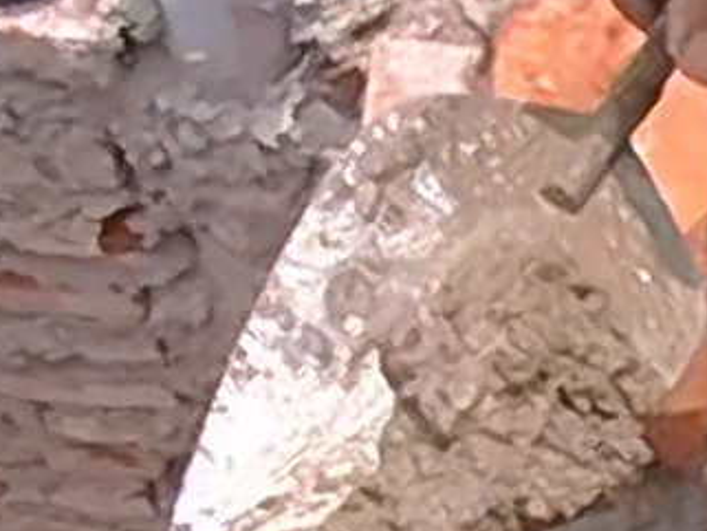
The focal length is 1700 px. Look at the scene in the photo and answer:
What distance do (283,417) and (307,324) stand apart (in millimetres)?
23

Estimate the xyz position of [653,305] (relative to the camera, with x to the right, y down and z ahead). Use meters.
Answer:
(0.072, 0.010, 0.411)

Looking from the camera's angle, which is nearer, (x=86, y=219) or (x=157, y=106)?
(x=157, y=106)

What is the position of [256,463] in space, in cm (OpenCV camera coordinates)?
(-2.2, 4.4, 38.1)

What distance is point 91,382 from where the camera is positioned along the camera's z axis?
1164 mm

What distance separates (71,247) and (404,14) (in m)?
0.263

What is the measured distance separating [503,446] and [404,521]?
2.8 cm

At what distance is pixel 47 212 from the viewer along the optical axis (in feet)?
3.122

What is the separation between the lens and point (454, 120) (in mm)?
425

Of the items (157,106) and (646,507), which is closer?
(646,507)

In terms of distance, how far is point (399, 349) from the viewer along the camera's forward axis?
15.39 inches

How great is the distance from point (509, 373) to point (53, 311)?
71.6cm

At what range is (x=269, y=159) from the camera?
87.6cm

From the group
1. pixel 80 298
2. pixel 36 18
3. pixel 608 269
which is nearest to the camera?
pixel 608 269

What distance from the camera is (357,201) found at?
0.410 metres

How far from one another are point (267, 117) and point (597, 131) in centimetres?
45.0

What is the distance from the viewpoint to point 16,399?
119.7 cm

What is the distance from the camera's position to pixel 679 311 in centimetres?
41.1

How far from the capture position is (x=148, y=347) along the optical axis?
1.089 metres

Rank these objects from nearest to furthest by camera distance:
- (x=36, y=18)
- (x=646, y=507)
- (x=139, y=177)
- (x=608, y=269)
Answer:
(x=608, y=269), (x=646, y=507), (x=36, y=18), (x=139, y=177)

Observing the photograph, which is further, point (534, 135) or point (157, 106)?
point (157, 106)

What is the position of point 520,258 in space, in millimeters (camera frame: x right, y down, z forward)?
(40, -2, 404)

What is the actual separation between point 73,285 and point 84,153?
5.33 inches
